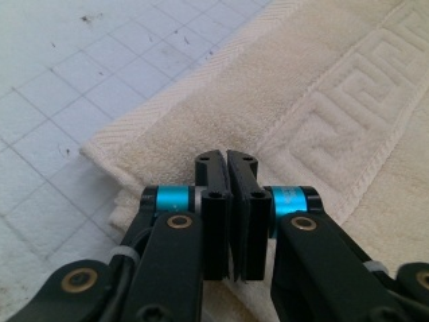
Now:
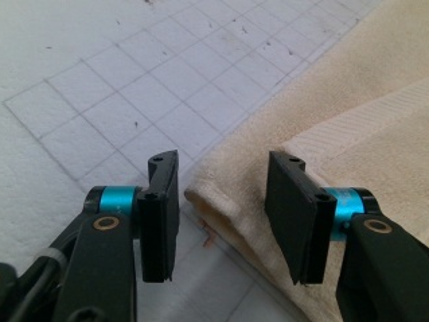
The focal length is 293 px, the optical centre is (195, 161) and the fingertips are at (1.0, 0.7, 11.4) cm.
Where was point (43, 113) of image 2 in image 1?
out of view
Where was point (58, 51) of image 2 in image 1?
out of view
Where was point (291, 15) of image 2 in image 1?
[236, 20]
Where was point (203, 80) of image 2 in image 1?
[140, 98]
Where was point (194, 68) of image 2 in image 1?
[131, 86]
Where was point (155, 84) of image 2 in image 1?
[89, 107]
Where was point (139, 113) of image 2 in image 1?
[71, 140]
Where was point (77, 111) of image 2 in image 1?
[6, 143]
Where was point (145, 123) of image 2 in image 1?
[77, 149]
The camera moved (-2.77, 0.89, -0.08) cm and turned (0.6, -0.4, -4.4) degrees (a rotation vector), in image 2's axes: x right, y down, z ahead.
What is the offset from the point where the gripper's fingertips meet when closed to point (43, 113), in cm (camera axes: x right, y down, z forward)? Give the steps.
Match in image 1: out of view, so can't triangulate
Estimated depth ≈ 11.9 cm
Right of the camera = (x - centre x) × depth / focal length = (43 - 195) × 11.9 / 293 = -6.2 cm
Down from the camera = (y - centre y) × depth / focal length = (113 - 161) × 11.9 / 293 = -1.9 cm
From the fingertips = (right, down, depth) - fingertips = (-6.2, -1.9, 11.9) - (1.0, 0.7, 11.4) = (-7.2, -2.6, 0.5) cm
Would the fingertips close on that exact spot? no
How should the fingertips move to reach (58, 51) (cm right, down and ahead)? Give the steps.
Match in image 1: out of view, so can't triangulate
Estimated depth ≈ 13.7 cm
Right of the camera = (x - centre x) × depth / focal length = (58 - 195) × 13.7 / 293 = -6.4 cm
Down from the camera = (y - centre y) × depth / focal length = (51 - 161) × 13.7 / 293 = -5.1 cm
From the fingertips = (right, down, depth) - fingertips = (-6.4, -5.1, 13.7) - (1.0, 0.7, 11.4) = (-7.4, -5.8, 2.3) cm
Would the fingertips close on that exact spot? no
